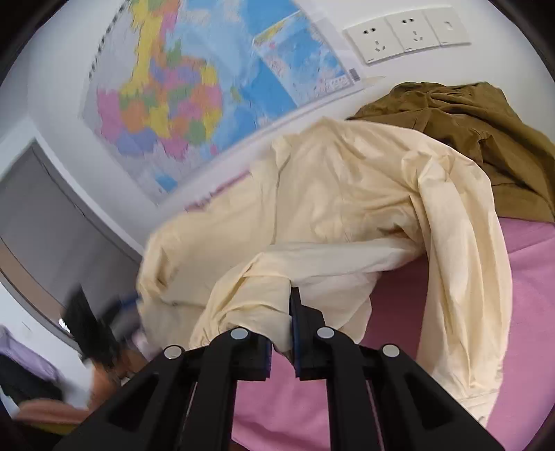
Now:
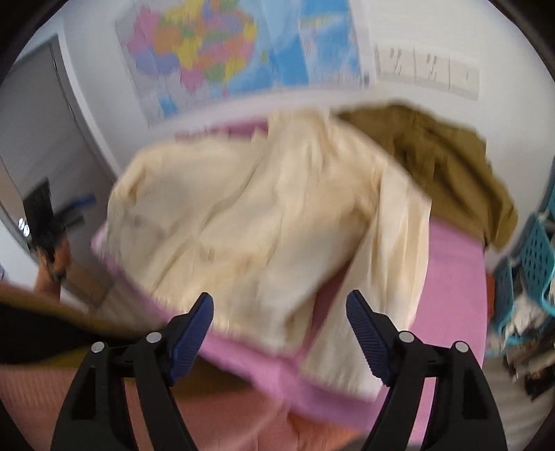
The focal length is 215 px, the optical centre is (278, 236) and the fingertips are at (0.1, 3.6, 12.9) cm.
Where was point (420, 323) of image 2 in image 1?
[515, 374]
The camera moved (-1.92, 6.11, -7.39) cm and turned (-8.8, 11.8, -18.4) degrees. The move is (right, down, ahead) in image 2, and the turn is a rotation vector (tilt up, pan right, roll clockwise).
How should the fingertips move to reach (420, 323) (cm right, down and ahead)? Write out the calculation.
Match in image 1: (515, 374)
Lens distortion: too large to triangulate
Estimated depth ≈ 19.4 cm
Right of the camera ≈ 16.6 cm
Down from the camera ≈ 10.1 cm
Offset = (right, down, depth) - fingertips = (16.6, 10.1, 19.4) - (0.1, 3.6, 12.9) = (16.5, 6.5, 6.5) cm
If I closed now, would that point be between the fingertips? no
